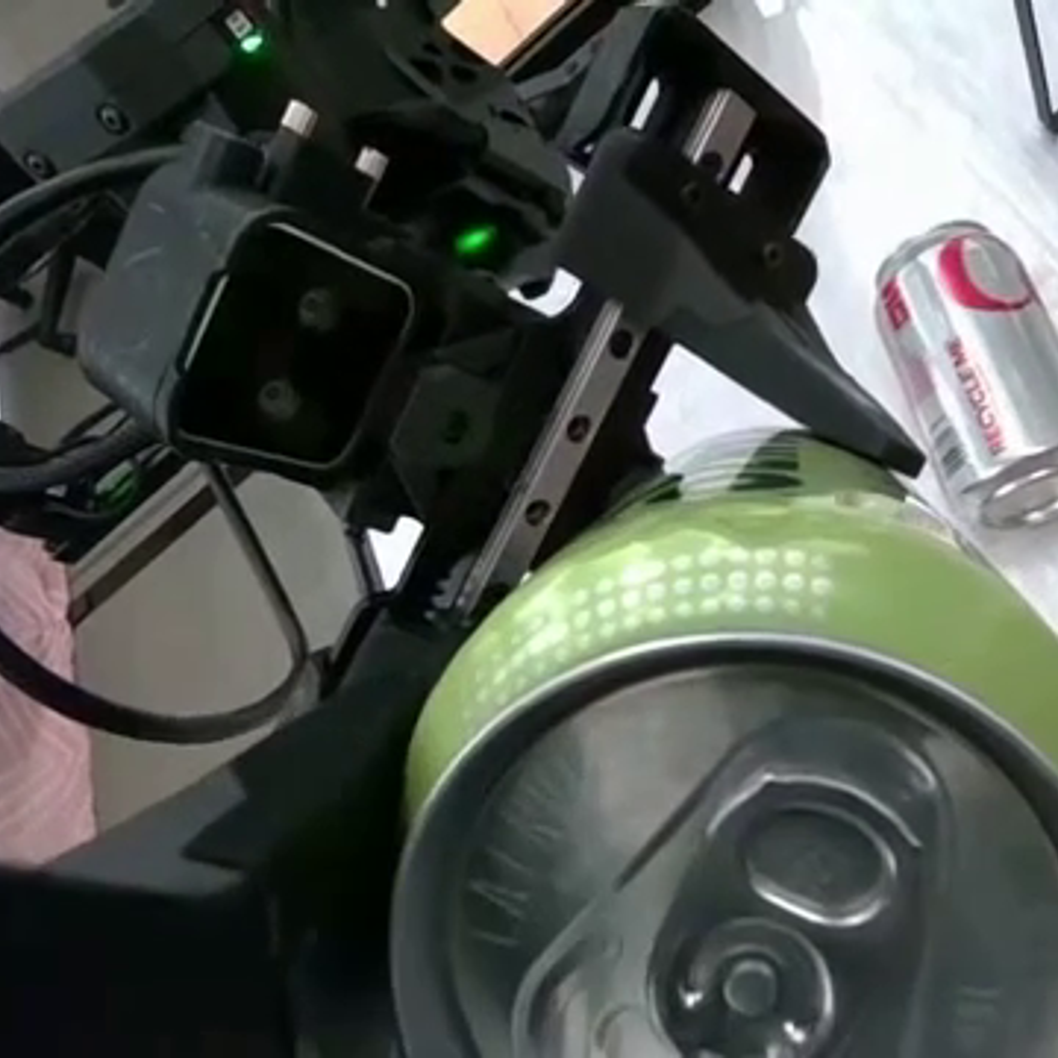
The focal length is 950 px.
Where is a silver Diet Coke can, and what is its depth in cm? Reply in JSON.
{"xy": [1006, 415], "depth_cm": 36.1}
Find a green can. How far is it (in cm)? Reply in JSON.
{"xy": [783, 847], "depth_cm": 6.6}
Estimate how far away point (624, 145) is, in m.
0.163
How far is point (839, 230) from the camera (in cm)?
49.4
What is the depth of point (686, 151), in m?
0.173
